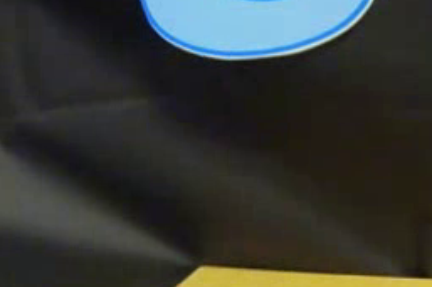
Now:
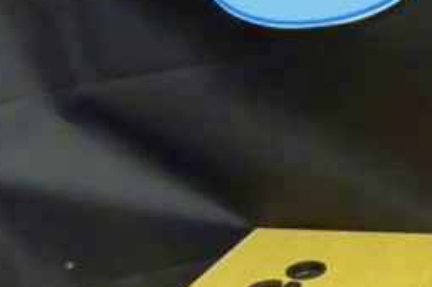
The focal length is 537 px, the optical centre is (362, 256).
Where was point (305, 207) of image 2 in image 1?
[250, 246]
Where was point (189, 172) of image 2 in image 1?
[131, 207]
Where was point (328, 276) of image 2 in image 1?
out of view
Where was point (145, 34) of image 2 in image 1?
[85, 62]
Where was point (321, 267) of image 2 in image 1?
out of view
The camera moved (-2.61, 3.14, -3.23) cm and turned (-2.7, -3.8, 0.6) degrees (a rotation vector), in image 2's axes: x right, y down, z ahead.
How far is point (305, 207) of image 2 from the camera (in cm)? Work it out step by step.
Match in image 1: (250, 246)
Lens distortion: too large to triangulate
Depth ≈ 75.8 cm
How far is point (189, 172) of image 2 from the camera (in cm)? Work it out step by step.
Match in image 1: (131, 207)
Lens distortion: too large to triangulate
Depth ≈ 73.2 cm
